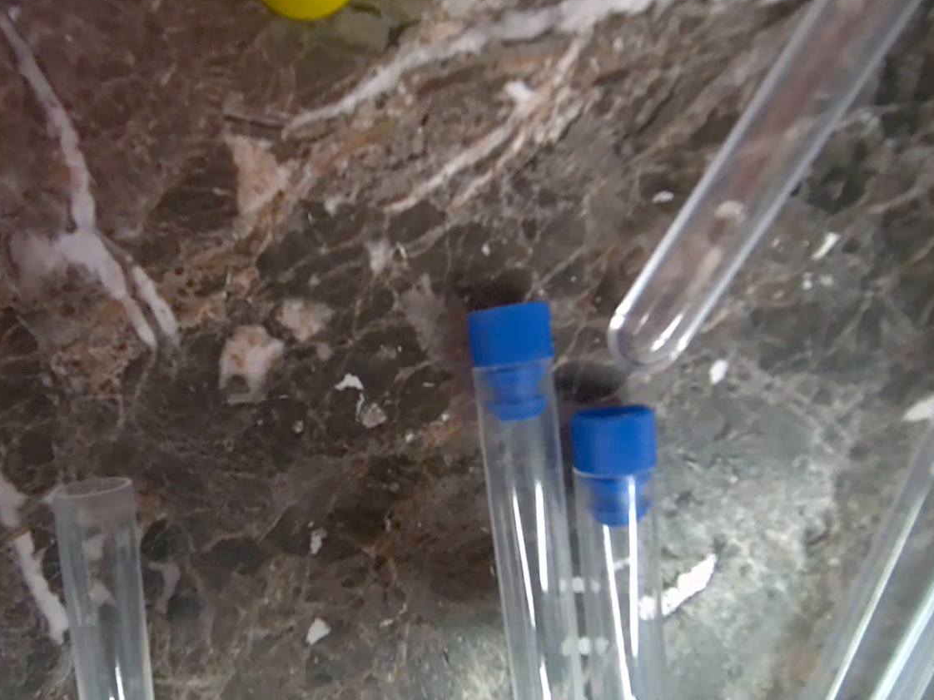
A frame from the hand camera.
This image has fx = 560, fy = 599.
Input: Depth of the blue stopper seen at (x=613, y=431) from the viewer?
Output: Roughly 10.3 centimeters.
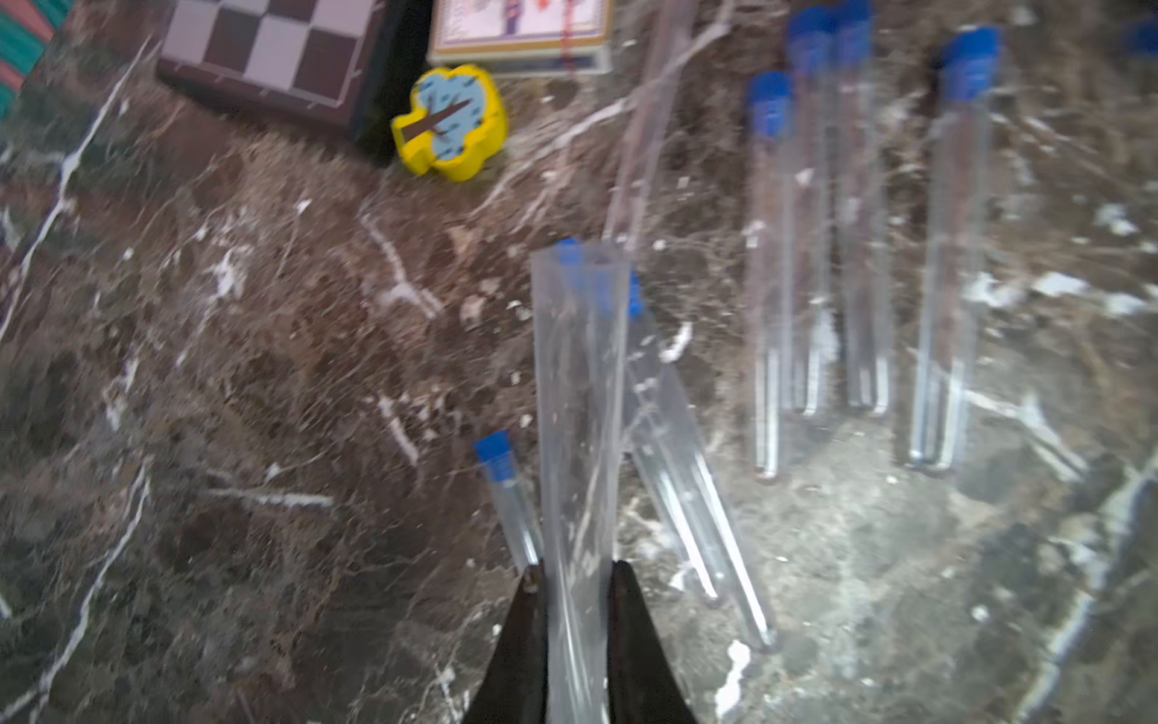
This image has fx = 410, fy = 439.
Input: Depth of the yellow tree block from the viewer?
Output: Roughly 19.9 centimeters.
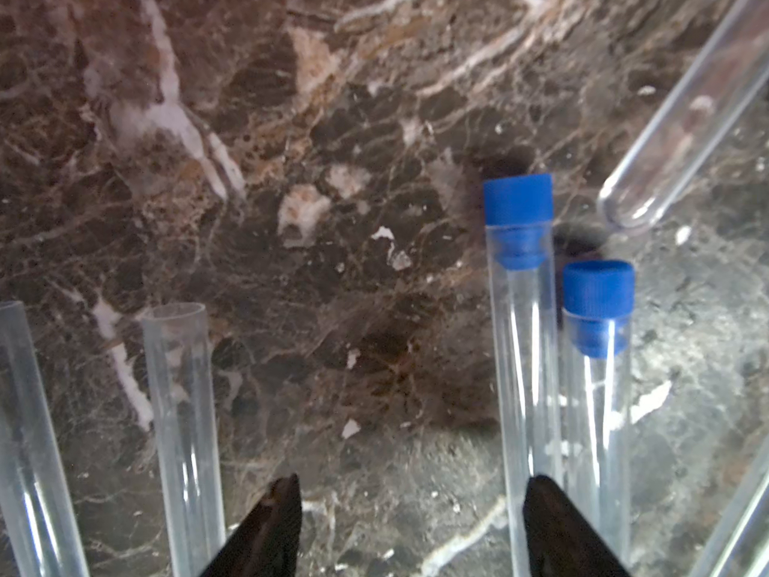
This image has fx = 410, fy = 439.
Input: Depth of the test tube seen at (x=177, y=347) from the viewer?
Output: Roughly 11.7 centimeters.
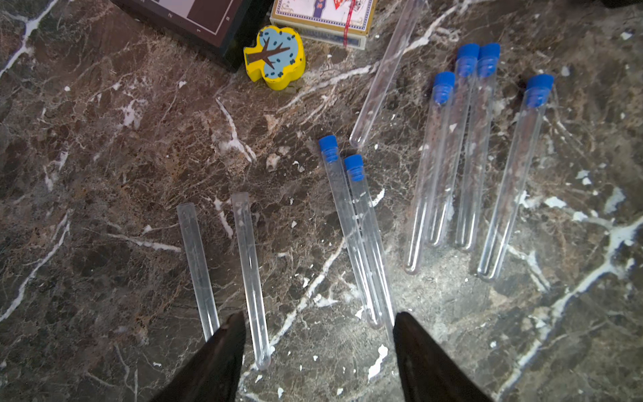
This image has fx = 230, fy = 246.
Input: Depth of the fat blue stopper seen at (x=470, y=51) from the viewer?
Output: Roughly 18.4 centimeters.
